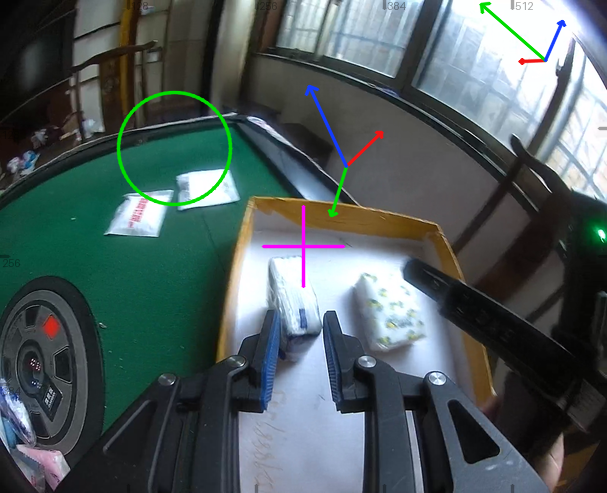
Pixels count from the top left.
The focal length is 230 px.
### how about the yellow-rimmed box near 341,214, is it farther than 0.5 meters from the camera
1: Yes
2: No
2

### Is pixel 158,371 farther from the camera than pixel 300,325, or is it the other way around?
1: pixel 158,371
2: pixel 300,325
1

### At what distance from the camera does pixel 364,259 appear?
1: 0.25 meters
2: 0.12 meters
1

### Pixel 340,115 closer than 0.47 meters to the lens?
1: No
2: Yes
1

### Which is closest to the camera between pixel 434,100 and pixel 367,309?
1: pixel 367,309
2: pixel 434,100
1

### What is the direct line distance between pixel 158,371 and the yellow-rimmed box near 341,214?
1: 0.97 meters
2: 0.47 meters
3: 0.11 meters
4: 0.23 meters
4

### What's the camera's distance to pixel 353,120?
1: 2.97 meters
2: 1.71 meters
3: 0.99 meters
3

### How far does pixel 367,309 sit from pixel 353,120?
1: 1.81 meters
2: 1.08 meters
2

